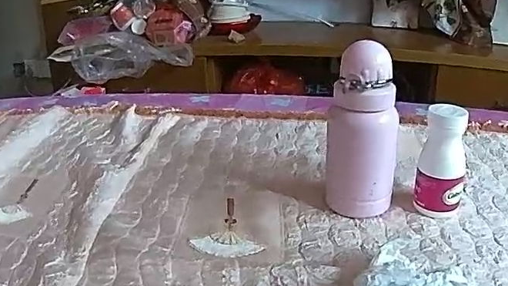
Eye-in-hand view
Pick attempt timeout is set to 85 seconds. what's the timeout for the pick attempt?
85 seconds
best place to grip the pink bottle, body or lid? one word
Body
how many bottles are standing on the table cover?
There are two bottles standing on it.
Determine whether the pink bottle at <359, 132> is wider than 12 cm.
no
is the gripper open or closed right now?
Can't tell, the gripper isn't visible in this photo.
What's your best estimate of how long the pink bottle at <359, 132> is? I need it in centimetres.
around 17.3 cm
